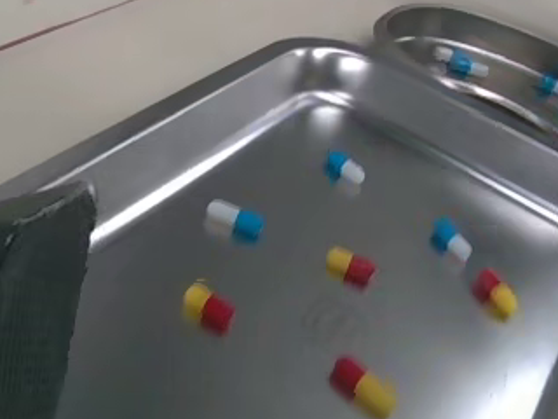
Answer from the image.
<question>What is the range offset of the point at [412, 205] behind the point at [182, 407]? [centimetres] Use a full sentence.</question>
<answer>How much farther the point at [412, 205] is than the point at [182, 407] from the camera: 9.7 cm.</answer>
<question>For this image, determine the depth of the point at [525, 411]. [centimetres] Use a full sentence.</question>
<answer>Seen from the camera, the point at [525, 411] lies at a depth of 23.4 cm.</answer>
<question>Distance of the point at [276, 295] from the lens? [centimetres] Use a full sentence.</question>
<answer>The point at [276, 295] sits 25.0 cm from the camera.</answer>
<question>Measure the point at [7, 65] to the point at [182, 407], straight line. [centimetres] Use a full sentence.</question>
<answer>distance from the point at [7, 65] to the point at [182, 407] is roughly 18.9 cm</answer>
<question>What is the Euclidean distance between the point at [510, 145] and the point at [368, 353]? [centimetres] Use a full sentence.</question>
<answer>The real-world distance between the point at [510, 145] and the point at [368, 353] is approximately 14.7 cm.</answer>
<question>Is the point at [368, 353] further away from the camera than the point at [510, 145]? Reply YES or NO.</question>
<answer>NO</answer>
<question>So how far is the point at [525, 411] from the point at [412, 205]? [centimetres] Use a full sentence.</question>
<answer>The direct distance between the point at [525, 411] and the point at [412, 205] works out to 10.2 cm.</answer>
<question>Estimate the distance from the camera to the point at [7, 65]. [centimetres] Use a full sentence.</question>
<answer>The point at [7, 65] lies at roughly 31.3 cm from the camera.</answer>
